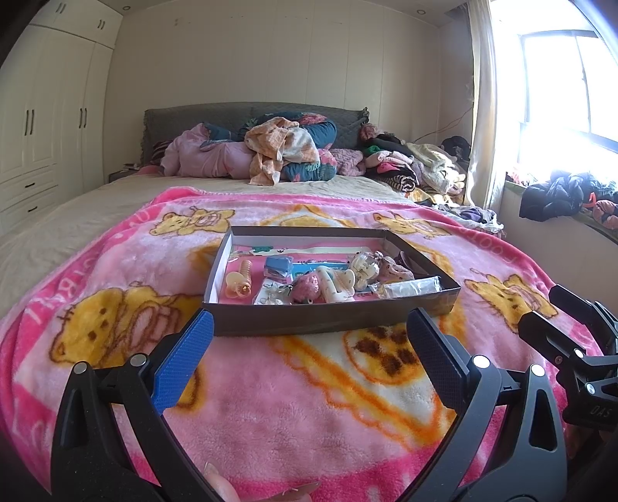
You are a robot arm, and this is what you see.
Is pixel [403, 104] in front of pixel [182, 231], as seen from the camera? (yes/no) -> No.
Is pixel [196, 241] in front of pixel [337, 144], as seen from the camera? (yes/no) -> Yes.
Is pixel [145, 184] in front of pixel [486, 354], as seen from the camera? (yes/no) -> No.
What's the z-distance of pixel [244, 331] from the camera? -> 214 millimetres.
